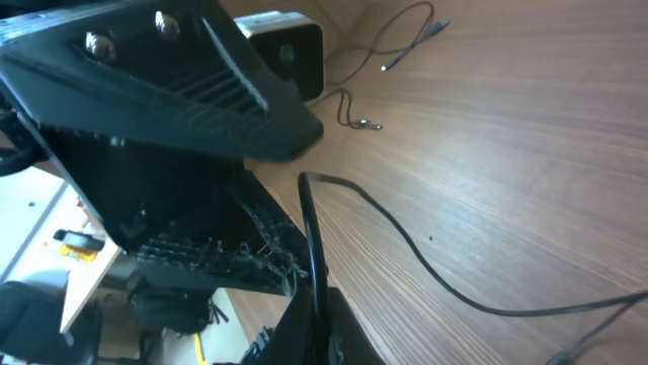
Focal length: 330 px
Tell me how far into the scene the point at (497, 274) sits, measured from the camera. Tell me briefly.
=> Somewhere near 38 centimetres.
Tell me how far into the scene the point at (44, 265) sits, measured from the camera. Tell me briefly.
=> Somewhere near 206 centimetres.
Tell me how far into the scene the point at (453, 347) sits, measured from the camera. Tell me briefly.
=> Somewhere near 38 centimetres.
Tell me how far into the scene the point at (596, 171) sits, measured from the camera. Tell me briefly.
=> Somewhere near 36 centimetres.
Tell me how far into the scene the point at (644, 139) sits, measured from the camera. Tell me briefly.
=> Somewhere near 34 centimetres.
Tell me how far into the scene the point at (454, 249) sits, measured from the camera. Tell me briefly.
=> Somewhere near 43 centimetres.
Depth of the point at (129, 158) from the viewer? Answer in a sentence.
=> I'd say 12 centimetres.
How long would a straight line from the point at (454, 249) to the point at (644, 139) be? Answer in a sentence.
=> I'd say 23 centimetres.
